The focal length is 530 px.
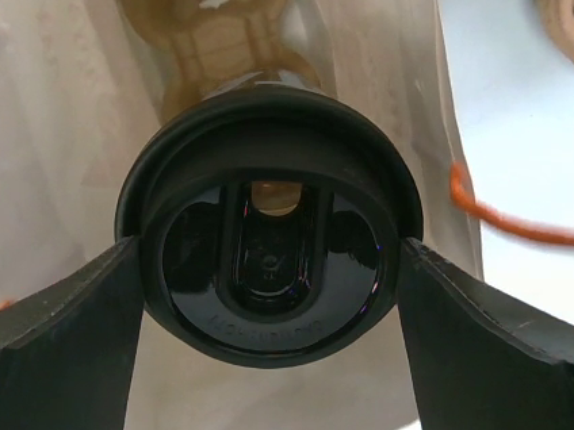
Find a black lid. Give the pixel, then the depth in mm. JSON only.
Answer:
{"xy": [270, 242], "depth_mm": 144}

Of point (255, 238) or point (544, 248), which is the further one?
point (544, 248)

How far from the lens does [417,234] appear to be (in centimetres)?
14.9

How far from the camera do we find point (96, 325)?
4.10 inches

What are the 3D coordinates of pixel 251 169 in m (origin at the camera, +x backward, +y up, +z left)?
(-0.127, 0.011, 0.009)

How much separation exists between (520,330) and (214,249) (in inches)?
3.17

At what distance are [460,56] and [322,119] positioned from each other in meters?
0.299

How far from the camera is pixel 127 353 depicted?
0.126 m

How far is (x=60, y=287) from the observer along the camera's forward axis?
10.3 cm

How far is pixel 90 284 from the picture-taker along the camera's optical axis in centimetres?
10.4

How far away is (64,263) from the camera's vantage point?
17.8cm

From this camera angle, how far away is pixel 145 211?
14.2cm

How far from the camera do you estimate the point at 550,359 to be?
68 mm

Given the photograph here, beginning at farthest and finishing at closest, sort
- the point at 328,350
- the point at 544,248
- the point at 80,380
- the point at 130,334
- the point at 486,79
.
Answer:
1. the point at 544,248
2. the point at 486,79
3. the point at 328,350
4. the point at 130,334
5. the point at 80,380

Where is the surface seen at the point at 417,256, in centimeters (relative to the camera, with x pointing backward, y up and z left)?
(-12.8, -1.0, -3.1)

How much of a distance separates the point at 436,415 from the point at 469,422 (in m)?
0.019

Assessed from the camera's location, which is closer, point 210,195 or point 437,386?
point 437,386

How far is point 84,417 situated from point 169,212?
0.051 meters
